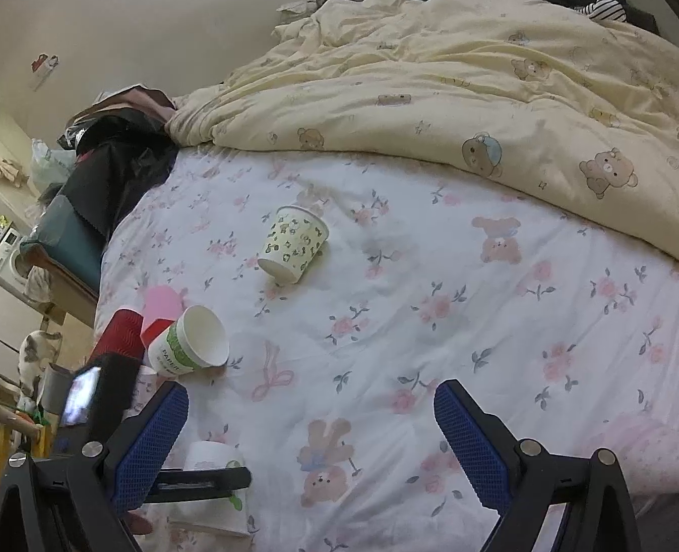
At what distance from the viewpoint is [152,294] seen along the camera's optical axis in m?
0.38

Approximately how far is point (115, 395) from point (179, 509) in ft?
0.39

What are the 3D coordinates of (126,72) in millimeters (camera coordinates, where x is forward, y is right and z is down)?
(1051, -1048, -1083)

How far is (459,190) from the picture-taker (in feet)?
1.13

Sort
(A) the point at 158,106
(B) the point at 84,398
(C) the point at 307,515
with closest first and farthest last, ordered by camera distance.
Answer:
1. (B) the point at 84,398
2. (C) the point at 307,515
3. (A) the point at 158,106

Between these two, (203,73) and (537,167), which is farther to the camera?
(203,73)

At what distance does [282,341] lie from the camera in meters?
0.32

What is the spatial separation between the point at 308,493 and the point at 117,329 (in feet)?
1.10

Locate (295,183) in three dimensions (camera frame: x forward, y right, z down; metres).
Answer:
(0.493, -0.071, -0.152)

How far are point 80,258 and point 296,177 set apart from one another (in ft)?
1.71

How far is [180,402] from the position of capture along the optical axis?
9.7 centimetres

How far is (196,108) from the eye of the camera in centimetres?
76.7

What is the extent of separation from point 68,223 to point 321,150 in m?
0.60

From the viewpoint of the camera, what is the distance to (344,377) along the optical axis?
0.28 meters

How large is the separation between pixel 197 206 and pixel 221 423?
0.45 metres

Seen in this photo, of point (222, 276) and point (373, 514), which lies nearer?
point (373, 514)

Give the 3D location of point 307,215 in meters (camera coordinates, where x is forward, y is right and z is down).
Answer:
(0.351, -0.036, -0.069)

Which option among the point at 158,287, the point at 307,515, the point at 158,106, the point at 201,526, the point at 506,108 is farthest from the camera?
the point at 158,106

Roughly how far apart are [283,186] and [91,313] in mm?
866

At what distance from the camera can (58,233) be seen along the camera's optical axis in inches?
18.44

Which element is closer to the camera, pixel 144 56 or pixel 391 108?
pixel 391 108

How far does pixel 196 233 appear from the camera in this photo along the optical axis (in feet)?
1.68

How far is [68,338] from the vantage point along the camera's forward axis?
145.3 cm
